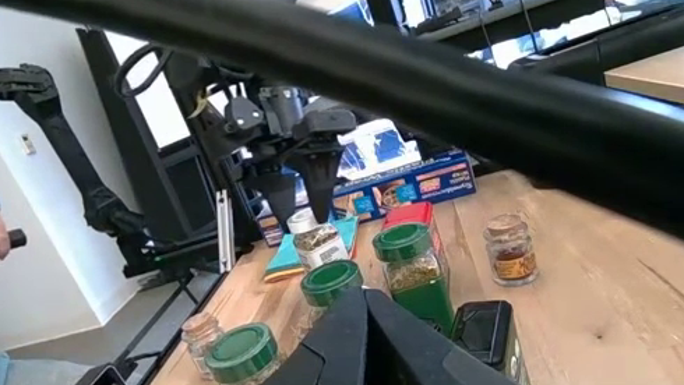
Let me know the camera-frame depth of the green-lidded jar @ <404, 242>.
about 33.5 cm
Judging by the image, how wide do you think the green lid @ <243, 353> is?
about 4.1 cm
